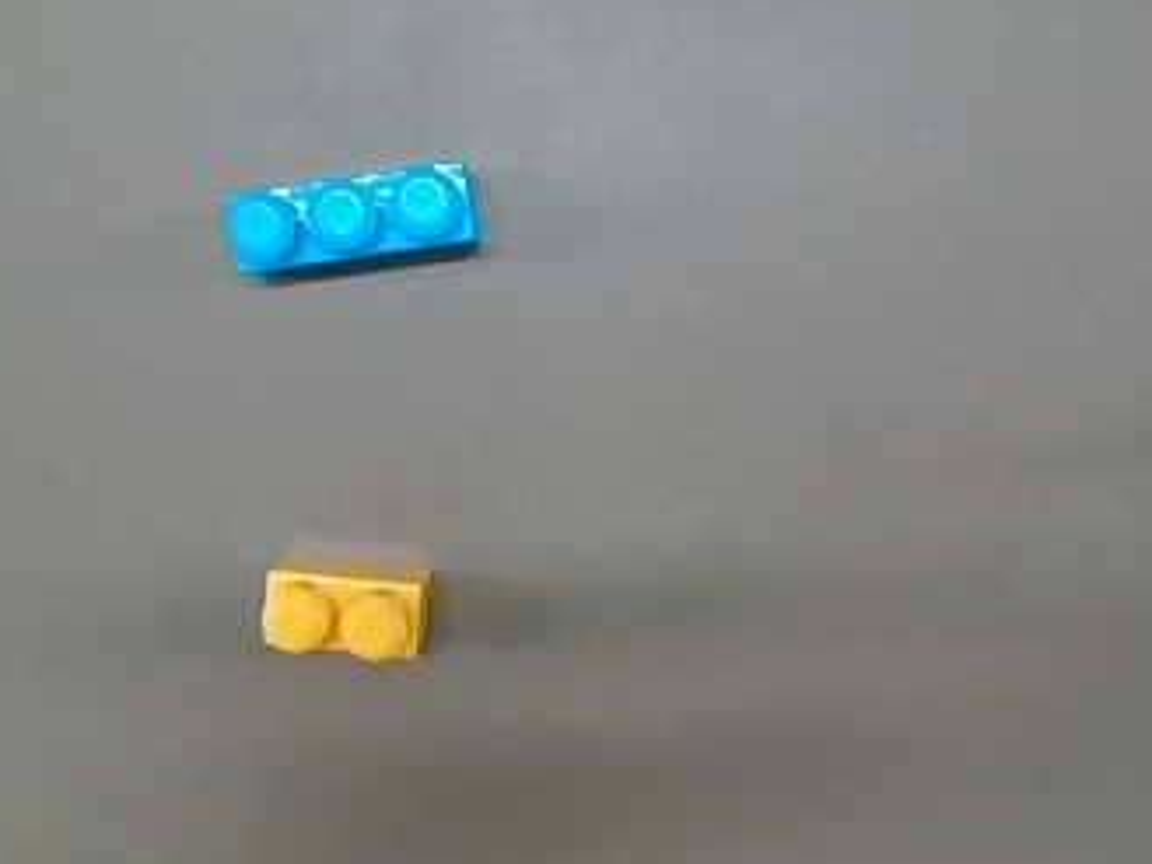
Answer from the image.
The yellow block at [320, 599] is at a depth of 0.54 m.
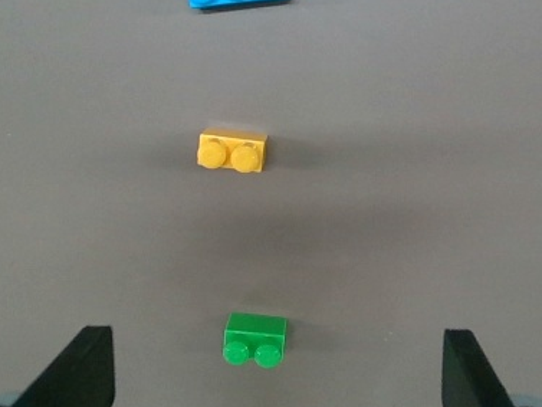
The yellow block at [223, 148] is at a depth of 0.53 m.
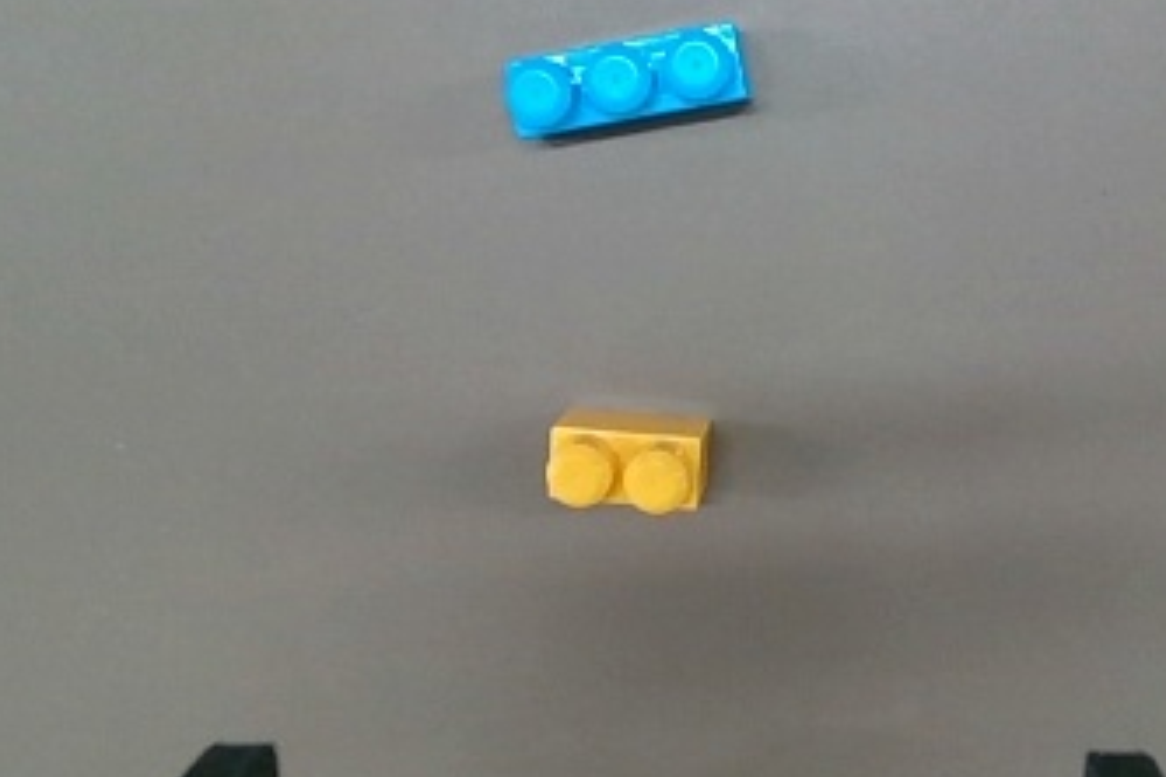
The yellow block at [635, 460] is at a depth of 0.55 m.
